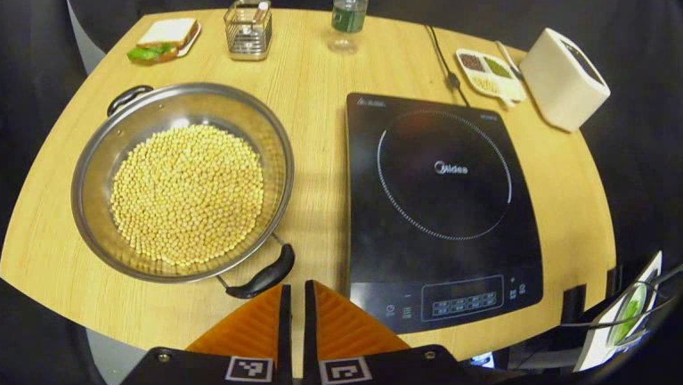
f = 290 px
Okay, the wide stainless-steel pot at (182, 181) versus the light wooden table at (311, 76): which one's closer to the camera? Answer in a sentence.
Of the wide stainless-steel pot at (182, 181) and the light wooden table at (311, 76), the shallower in depth is the wide stainless-steel pot.
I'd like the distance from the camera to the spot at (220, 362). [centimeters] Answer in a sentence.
Along the camera's viewing axis, the spot at (220, 362) is 7 cm out.
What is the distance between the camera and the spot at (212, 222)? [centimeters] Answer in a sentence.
The range from the camera to the spot at (212, 222) is 28 cm.
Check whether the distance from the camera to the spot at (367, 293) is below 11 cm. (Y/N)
N
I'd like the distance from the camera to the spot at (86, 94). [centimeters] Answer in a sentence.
Looking through the camera, the spot at (86, 94) is about 36 cm away.
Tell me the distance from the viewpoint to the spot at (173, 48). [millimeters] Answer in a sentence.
The spot at (173, 48) appears at a camera distance of 384 mm.
